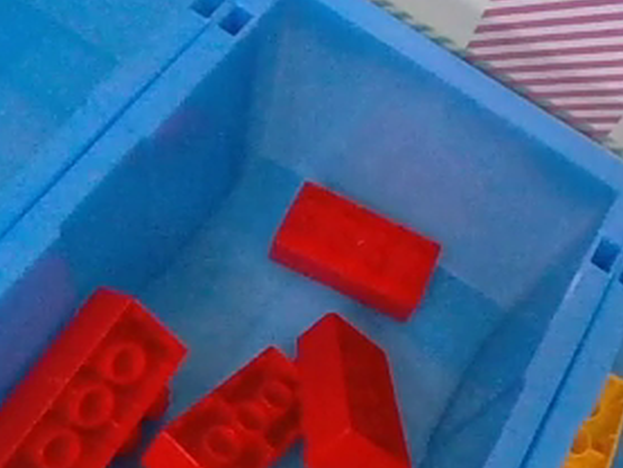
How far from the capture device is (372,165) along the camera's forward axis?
13.80 inches

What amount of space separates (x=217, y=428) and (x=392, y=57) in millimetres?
137

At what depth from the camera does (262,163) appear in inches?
15.03

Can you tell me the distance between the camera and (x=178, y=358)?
305mm

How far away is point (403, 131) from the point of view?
1.067 feet

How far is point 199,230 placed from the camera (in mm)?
374

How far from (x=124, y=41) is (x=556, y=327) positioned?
0.228 metres

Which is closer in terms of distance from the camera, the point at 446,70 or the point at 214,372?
the point at 446,70

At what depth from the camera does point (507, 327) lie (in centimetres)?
33.9

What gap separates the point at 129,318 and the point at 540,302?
0.452 ft

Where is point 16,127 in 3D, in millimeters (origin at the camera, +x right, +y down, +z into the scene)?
(-119, -44, 385)

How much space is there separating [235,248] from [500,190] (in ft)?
0.382

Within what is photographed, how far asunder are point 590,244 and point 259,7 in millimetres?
133

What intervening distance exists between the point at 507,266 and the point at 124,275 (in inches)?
5.76

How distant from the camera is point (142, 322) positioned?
0.299 meters

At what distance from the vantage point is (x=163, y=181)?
0.991 ft

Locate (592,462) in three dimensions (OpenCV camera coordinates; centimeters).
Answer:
(11.0, 9.0, 33.7)

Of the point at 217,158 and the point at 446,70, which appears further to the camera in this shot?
the point at 217,158

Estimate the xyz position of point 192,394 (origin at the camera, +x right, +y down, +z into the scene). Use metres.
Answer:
(-0.044, 0.061, 0.348)

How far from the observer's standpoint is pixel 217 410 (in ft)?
1.013
